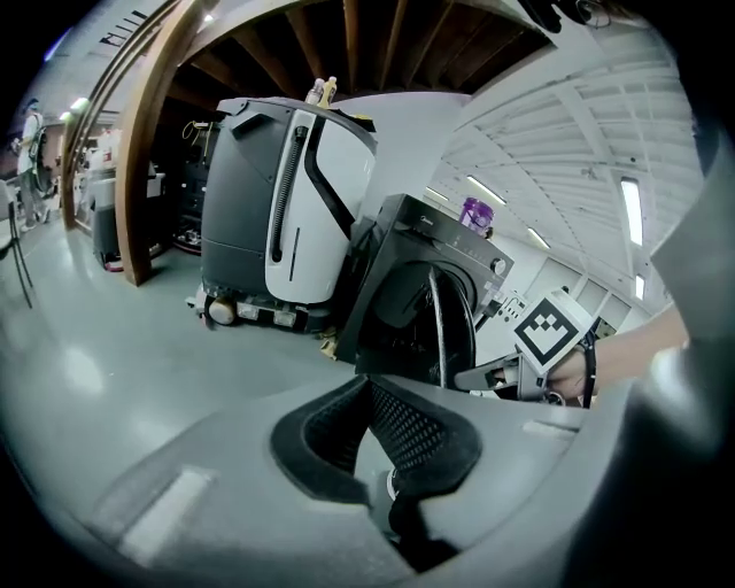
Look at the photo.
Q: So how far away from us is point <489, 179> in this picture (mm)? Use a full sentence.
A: Point <489, 179> appears at a camera distance of 3003 mm.
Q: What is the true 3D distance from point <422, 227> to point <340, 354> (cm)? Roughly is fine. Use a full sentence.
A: Point <422, 227> and point <340, 354> are 71 cm apart.
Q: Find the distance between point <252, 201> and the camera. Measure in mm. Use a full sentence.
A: The range from the camera to point <252, 201> is 526 mm.
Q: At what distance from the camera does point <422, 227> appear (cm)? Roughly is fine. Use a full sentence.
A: Measured from the camera, point <422, 227> is 57 cm away.
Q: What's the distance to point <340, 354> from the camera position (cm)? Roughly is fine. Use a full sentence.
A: The depth of point <340, 354> is 87 cm.
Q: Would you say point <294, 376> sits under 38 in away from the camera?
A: Yes.
